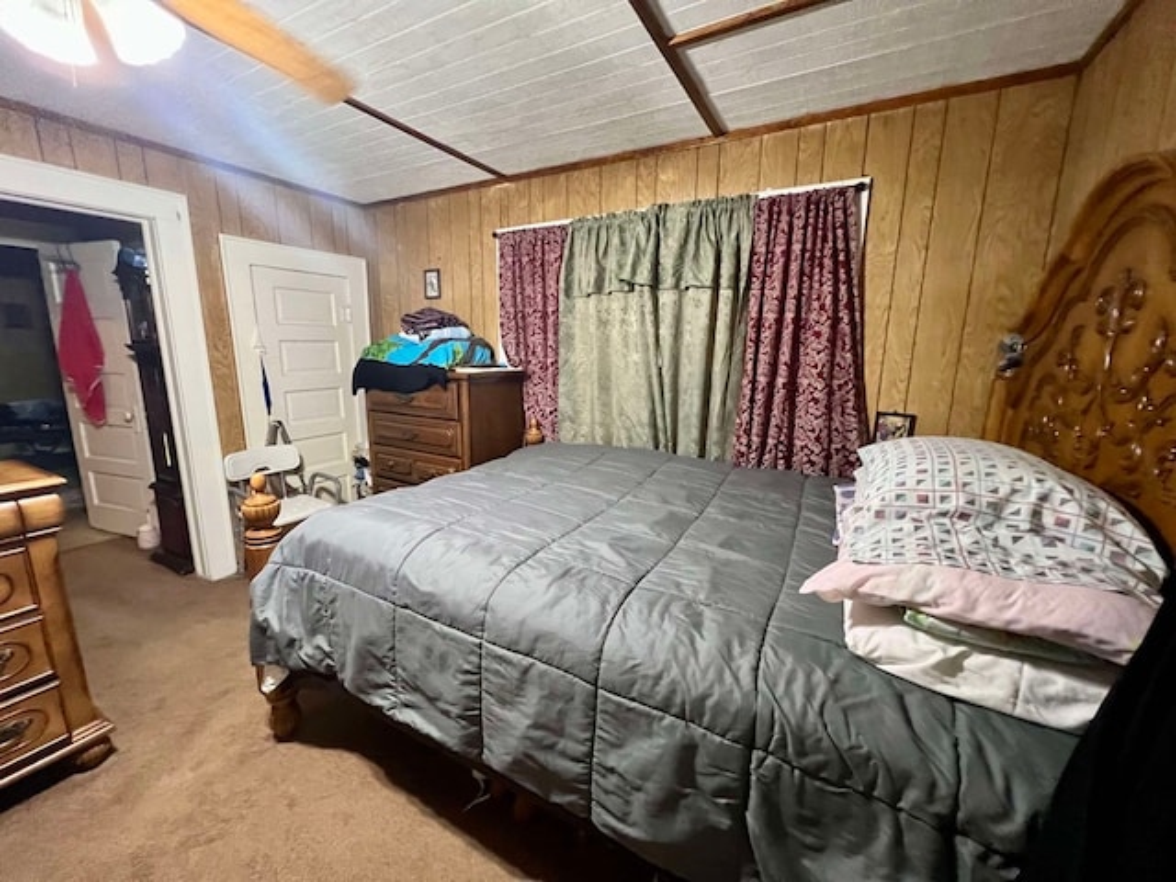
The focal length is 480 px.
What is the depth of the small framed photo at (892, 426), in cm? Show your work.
Edge pixels: (873, 426), (915, 426)
True size ≈ 18.7 cm
Size in the image = 915 - 873 = 42 px
Depth = focal length × true size / size in the image = 480 × 18.7 / 42 = 213.7 cm
